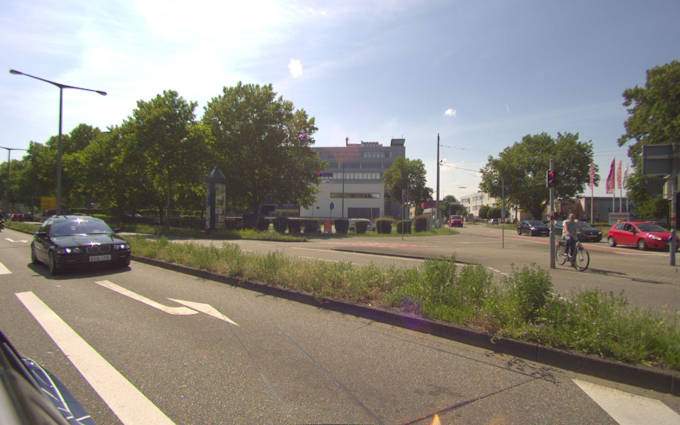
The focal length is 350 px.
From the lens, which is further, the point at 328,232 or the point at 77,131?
the point at 77,131

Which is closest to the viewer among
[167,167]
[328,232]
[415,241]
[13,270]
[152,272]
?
[152,272]

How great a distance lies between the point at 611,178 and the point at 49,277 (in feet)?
246

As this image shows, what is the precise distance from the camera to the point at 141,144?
3042cm

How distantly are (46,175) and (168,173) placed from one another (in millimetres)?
27180

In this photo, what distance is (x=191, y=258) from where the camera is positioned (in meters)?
9.17

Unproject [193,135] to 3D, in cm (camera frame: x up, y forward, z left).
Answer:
(634, 3059, 1219)

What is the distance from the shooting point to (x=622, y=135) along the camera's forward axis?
176 ft

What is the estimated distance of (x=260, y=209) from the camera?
116 feet

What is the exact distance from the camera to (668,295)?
7.25 metres

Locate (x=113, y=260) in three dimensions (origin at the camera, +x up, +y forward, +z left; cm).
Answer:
(-129, 963, 604)

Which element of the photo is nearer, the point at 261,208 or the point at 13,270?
the point at 13,270

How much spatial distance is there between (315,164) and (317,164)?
0.29 m

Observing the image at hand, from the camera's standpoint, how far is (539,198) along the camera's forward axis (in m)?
76.3

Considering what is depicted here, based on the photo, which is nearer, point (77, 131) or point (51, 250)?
point (51, 250)

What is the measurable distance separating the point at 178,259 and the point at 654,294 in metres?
11.1

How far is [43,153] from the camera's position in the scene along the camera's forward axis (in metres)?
60.7

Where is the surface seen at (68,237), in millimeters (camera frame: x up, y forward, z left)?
(-735, 10199, 7682)

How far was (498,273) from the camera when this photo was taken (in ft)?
33.0

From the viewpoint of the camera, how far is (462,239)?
93.1ft

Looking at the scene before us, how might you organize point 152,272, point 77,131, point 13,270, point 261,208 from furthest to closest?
point 77,131 → point 261,208 → point 13,270 → point 152,272

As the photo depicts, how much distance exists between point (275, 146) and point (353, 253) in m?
21.6

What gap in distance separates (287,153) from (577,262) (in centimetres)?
3373
